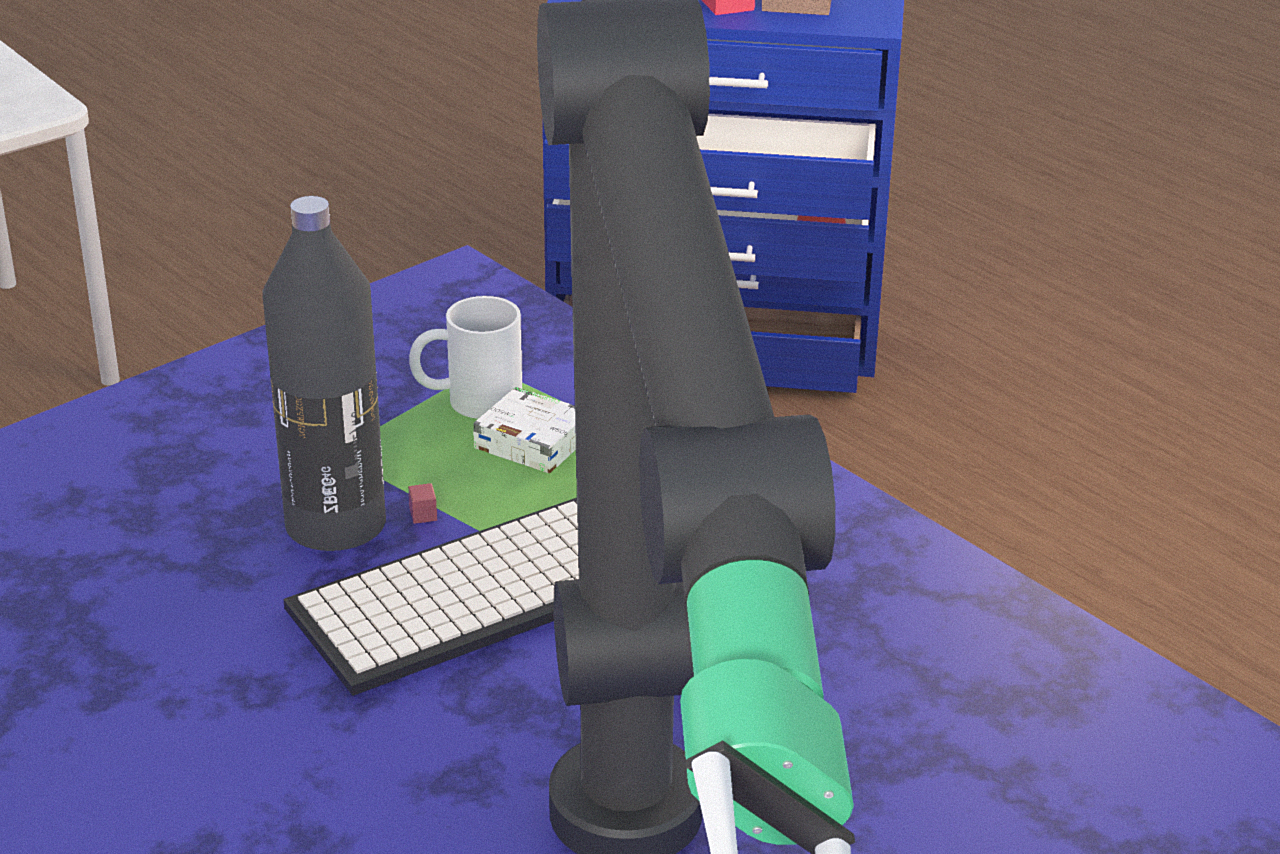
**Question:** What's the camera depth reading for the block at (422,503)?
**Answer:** Looks like 6.3 ft.

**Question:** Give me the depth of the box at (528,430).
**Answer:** About 6.5 ft.

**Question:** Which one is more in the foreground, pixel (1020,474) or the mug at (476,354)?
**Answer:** The mug at (476,354) sits closer.

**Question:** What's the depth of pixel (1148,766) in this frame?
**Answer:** Maybe 5.5 ft.

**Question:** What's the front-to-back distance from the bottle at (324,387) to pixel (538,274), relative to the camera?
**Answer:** Depth difference is 6.3 ft.

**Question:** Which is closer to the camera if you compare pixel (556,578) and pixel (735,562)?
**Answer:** It looks like pixel (735,562) is nearer.

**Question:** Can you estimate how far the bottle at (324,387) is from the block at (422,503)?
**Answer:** Just about 0.5 ft.

